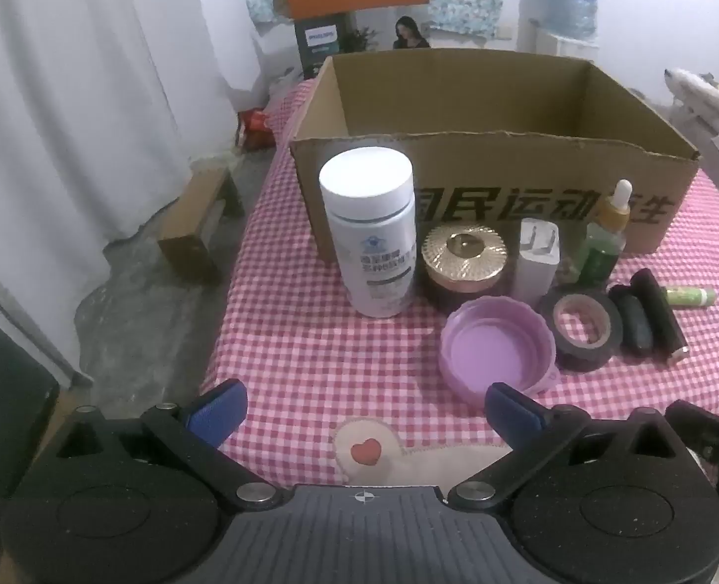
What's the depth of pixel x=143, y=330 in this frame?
Roughly 87.3 centimeters
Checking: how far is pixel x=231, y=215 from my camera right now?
Roughly 109.5 centimeters
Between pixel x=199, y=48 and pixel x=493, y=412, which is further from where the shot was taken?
Pixel x=199, y=48
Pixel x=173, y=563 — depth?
Roughly 3.9 centimeters
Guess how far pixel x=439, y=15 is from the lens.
Roughly 135.7 centimeters
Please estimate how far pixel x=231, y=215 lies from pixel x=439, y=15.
Roughly 132.9 centimeters
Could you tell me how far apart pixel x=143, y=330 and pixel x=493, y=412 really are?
Roughly 98.1 centimeters
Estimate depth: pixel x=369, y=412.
Roughly 21.3 centimeters
